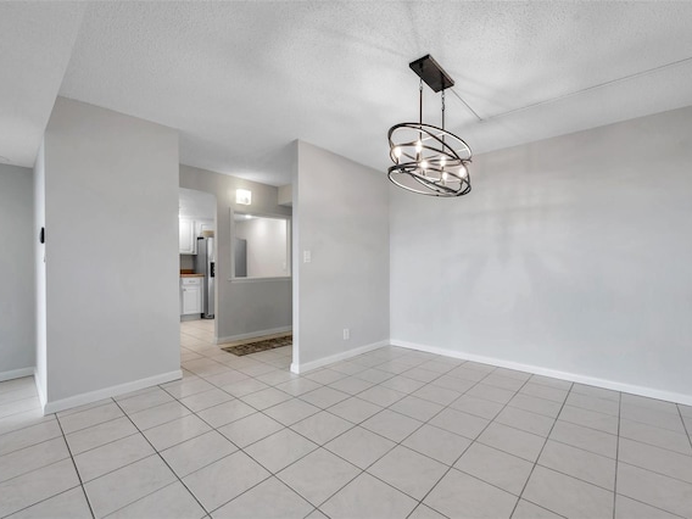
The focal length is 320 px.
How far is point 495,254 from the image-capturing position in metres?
3.85

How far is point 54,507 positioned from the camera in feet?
5.40

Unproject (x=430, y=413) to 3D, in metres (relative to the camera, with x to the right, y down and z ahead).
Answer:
(0.70, 1.27, 2.62)

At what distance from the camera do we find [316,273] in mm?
3793

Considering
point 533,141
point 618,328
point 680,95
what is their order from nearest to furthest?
1. point 680,95
2. point 618,328
3. point 533,141

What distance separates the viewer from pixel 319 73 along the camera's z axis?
2357 mm

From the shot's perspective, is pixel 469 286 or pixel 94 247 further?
pixel 469 286

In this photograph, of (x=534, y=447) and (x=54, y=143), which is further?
(x=54, y=143)

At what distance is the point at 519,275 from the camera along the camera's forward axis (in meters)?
3.66

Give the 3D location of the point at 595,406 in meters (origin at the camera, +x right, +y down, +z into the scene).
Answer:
(2.18, 1.28, 2.74)

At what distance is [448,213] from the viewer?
4253 mm

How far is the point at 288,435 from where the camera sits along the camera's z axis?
2.31 m

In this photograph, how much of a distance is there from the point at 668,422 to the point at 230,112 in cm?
448

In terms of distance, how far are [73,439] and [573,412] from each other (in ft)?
12.5

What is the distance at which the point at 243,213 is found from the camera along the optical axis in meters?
5.34

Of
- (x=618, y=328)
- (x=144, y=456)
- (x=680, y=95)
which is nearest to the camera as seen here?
(x=144, y=456)

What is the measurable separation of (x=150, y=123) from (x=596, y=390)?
5080mm

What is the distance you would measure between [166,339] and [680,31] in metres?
4.61

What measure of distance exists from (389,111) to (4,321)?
15.1 feet

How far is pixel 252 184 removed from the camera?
5414mm

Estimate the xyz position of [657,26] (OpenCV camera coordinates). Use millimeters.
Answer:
(1835, -1374, 1840)

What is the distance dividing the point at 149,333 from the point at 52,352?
2.25 feet
